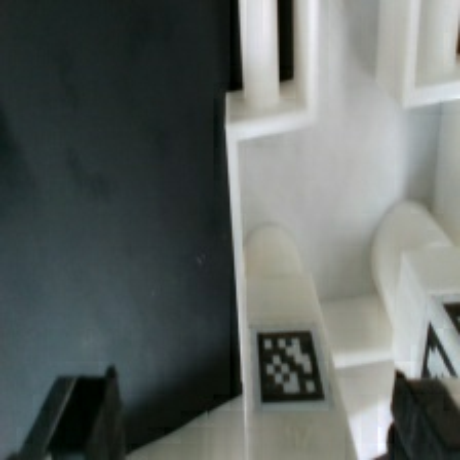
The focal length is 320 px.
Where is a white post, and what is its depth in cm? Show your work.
Location: (261, 21)
Endpoints: (243, 54), (278, 54)
Span in pixels = 278 − 243 = 35 px
Physical span ≈ 1.4 cm
Depth = focal length × physical span ÷ span in pixels = 320 × 1.4 ÷ 35 = 12.8 cm
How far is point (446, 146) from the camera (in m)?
0.15
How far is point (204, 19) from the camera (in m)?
0.14
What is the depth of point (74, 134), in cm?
15.3
